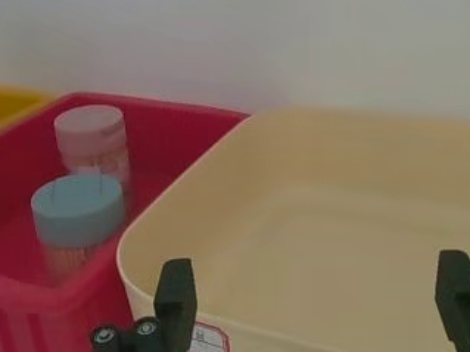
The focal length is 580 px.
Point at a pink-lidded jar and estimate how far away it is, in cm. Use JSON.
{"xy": [92, 130], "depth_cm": 41.1}
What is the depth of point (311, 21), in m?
0.435
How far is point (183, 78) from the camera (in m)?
0.492
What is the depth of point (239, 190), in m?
0.432
